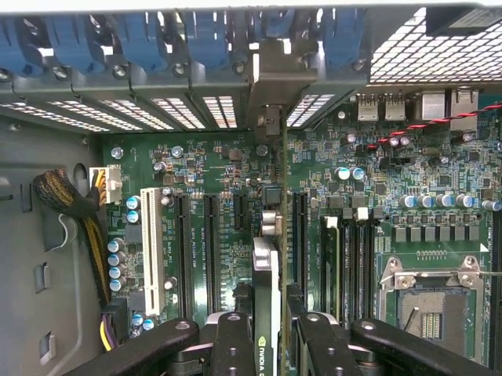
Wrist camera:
true distance the motherboard near (391, 221) to the white connector near (150, 195) - 17 cm
depth of the motherboard near (391, 221) - 22 cm
est. length of the white connector near (150, 195) - 9 cm
